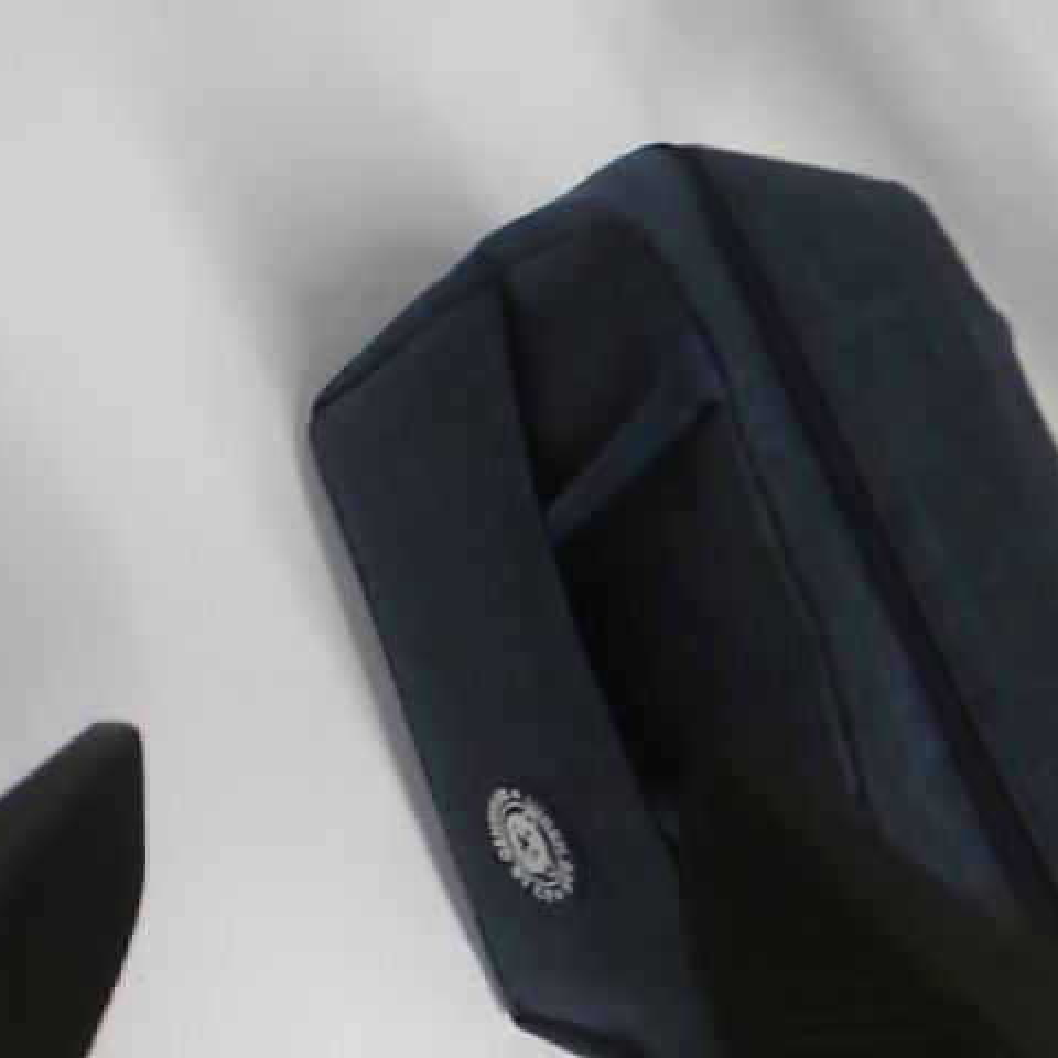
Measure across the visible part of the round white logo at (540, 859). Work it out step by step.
Actual span ≈ 3.7 cm
Endpoints: (494, 790), (566, 898)
Span in the image = √((566 - 494)² + (898 - 790)²) = 130 px
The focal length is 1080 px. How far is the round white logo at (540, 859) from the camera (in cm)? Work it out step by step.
Depth = focal length × actual span / span in the image = 1080 × 3.7 / 130 = 30.7 cm
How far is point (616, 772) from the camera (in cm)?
27.6
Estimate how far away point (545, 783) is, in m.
0.309
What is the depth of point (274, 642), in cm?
39.2
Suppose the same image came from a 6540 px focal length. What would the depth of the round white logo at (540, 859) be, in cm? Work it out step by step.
Depth = focal length × actual span / span in the image = 6540 × 3.7 / 130 = 186.1 cm
